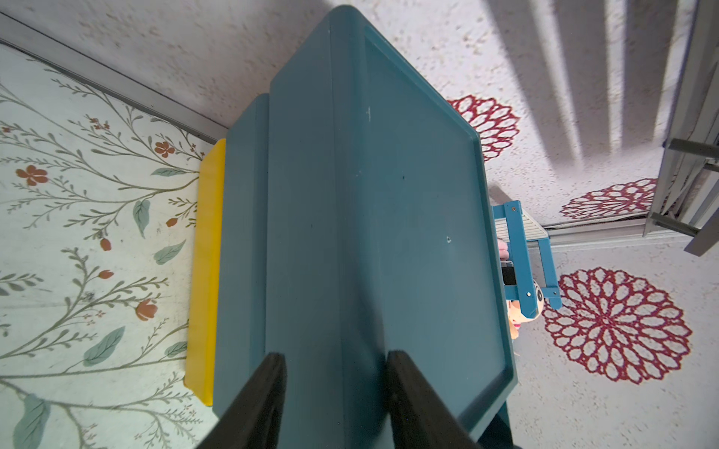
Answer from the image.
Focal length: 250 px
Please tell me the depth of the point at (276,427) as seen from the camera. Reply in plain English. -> It's 0.08 metres away.
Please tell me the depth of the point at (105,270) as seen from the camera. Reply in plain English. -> About 0.21 metres from the camera.
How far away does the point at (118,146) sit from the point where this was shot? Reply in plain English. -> The depth is 0.23 metres.
